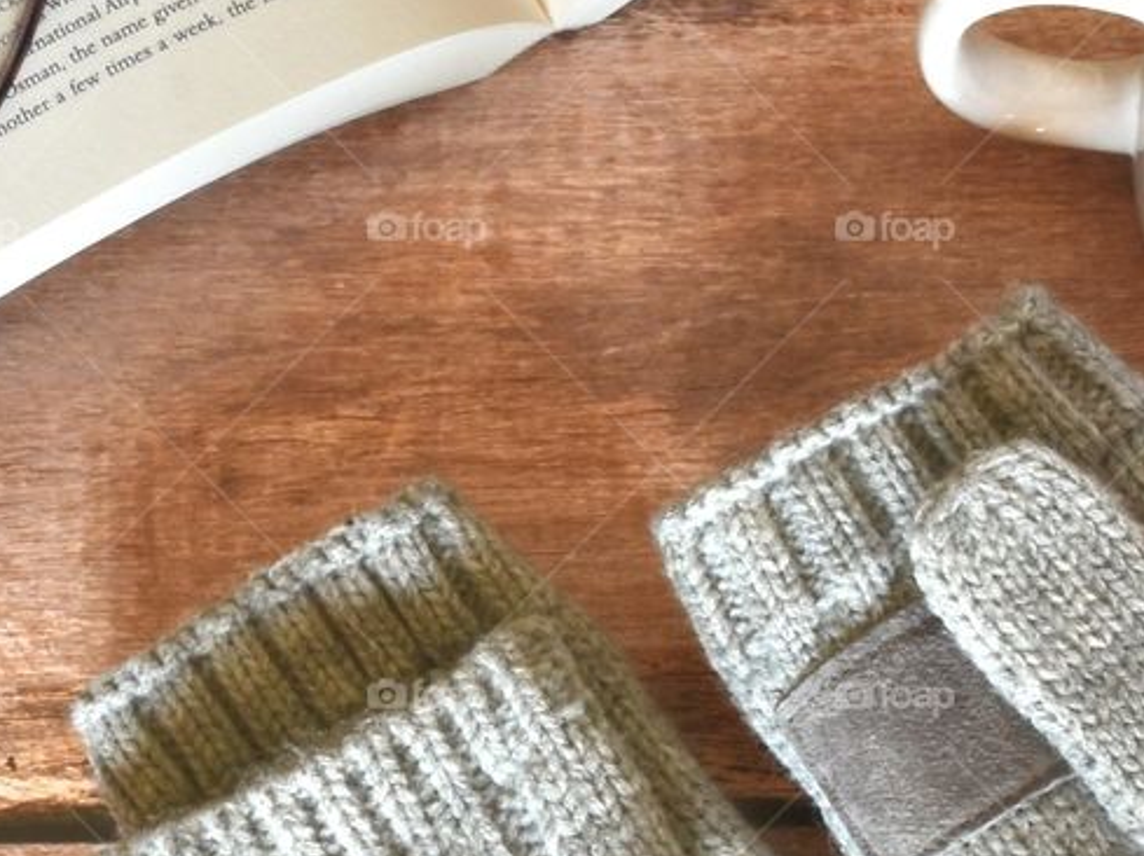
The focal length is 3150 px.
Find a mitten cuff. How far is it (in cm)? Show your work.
Position in the image: (871, 489)
Opposite edges: (693, 620), (1096, 340)
Span in the image = √((1096 − 693)² + (620 − 340)²) = 491 px
True span ≈ 8.6 cm
Depth = focal length × true span / span in the image = 3150 × 8.6 / 491 = 55.2 cm
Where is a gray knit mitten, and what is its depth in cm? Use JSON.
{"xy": [1121, 751], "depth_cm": 52.2}
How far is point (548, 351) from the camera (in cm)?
60.3
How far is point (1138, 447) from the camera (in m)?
0.551
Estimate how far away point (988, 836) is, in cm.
52.7
